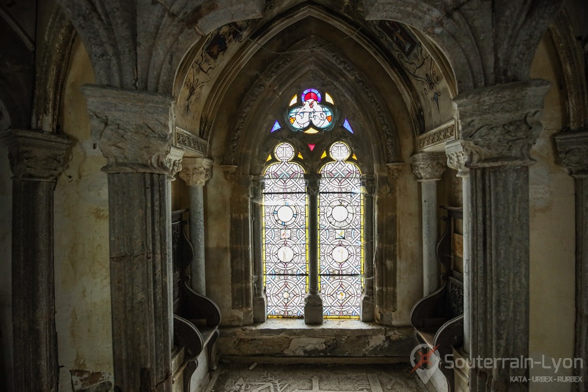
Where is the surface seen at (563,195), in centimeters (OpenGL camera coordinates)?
(218, 1, -268)

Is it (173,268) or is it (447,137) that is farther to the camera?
(173,268)

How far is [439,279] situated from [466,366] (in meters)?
1.40

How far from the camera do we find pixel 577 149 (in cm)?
257

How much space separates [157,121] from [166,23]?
58cm

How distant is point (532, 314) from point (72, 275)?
3810mm

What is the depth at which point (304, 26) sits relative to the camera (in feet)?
14.4

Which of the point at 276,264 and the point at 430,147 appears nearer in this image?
the point at 430,147

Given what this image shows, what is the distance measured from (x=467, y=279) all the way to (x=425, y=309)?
125 cm

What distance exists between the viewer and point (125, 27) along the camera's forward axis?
1930mm

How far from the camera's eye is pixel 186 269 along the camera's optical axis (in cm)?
449

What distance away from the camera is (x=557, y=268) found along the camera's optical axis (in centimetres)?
267

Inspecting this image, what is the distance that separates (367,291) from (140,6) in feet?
14.0

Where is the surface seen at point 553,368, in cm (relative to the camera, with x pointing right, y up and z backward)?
(209, -139, -265)

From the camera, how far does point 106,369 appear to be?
8.96ft

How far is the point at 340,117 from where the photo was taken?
480cm

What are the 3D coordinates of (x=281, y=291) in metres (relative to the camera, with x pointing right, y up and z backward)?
(-0.18, -1.45, -4.99)

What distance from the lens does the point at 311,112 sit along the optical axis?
4836 millimetres

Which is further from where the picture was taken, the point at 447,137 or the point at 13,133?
the point at 447,137

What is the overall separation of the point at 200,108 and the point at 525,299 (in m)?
3.77

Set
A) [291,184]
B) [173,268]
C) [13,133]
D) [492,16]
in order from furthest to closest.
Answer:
[291,184] > [173,268] > [13,133] > [492,16]

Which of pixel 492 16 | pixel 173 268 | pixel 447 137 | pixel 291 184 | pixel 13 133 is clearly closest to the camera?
pixel 492 16

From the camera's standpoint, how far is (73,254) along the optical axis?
275 cm
